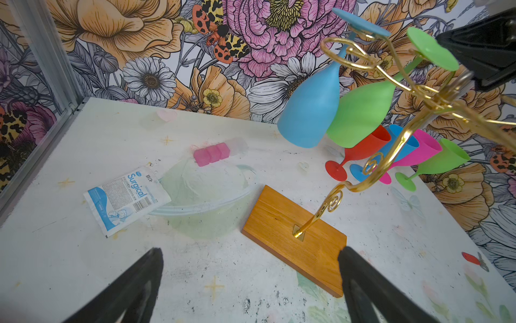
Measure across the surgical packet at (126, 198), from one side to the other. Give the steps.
Real size ≈ 9.1 cm
Edge pixels: (115, 178), (138, 218)
Apparent size = √((138 - 115)² + (218 - 178)²) = 46 px
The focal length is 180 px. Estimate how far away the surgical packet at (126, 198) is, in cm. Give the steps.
Distance = focal length · real size / apparent size = 180 · 9.1 / 46 = 35.6 cm
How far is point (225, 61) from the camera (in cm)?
49.0
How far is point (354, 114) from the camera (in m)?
0.304
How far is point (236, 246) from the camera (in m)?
0.348
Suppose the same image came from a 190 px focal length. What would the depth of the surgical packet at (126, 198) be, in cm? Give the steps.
Distance = focal length · real size / apparent size = 190 · 9.1 / 46 = 37.6 cm
